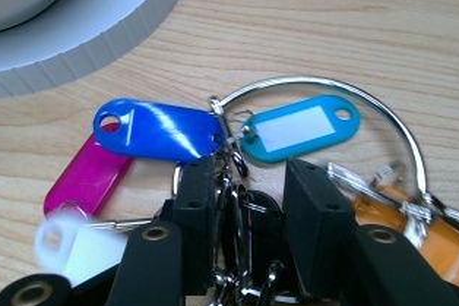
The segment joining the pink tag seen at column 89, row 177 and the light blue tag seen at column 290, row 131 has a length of 0.079 meters.
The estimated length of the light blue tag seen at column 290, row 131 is 0.048 meters.
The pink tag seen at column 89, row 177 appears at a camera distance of 0.121 meters.
